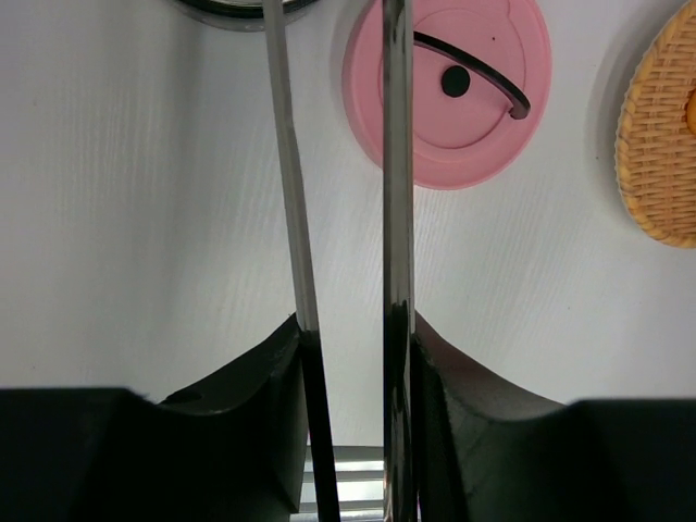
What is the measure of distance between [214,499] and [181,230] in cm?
20.4

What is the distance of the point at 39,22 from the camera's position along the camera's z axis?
0.20 metres

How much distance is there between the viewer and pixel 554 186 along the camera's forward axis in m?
0.29

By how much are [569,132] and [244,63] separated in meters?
0.21

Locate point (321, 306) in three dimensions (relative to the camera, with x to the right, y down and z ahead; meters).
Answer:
(-0.021, 0.029, 0.276)

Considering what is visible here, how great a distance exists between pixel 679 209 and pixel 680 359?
0.16 metres

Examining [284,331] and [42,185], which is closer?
[284,331]

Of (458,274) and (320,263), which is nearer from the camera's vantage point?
(320,263)

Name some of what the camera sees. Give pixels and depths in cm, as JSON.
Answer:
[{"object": "pink lid", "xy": [446, 92], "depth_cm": 23.5}]

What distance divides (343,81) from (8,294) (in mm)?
217

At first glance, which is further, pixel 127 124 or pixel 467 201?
pixel 467 201

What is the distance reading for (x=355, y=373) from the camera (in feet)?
0.98

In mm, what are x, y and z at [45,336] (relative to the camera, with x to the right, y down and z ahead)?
(-177, 43, 241)

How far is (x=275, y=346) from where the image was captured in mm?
105

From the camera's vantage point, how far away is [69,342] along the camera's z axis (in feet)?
0.80

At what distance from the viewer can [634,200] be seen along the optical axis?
282 mm

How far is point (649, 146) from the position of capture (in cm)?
28.3

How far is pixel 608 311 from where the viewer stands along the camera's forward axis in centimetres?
33.9
